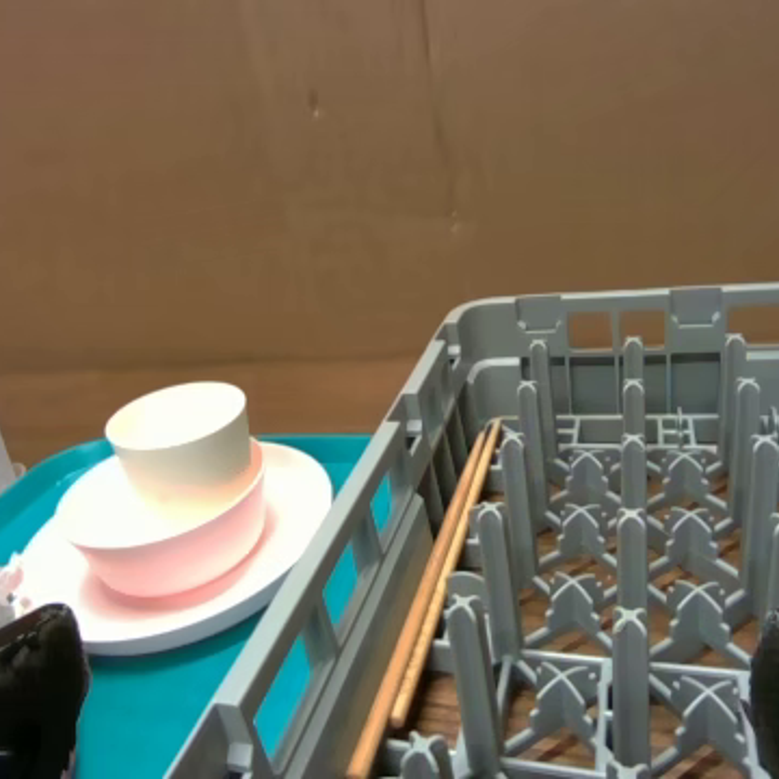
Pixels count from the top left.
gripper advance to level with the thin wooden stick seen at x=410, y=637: 16.0 cm.
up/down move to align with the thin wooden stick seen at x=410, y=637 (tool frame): 15.4 cm down.
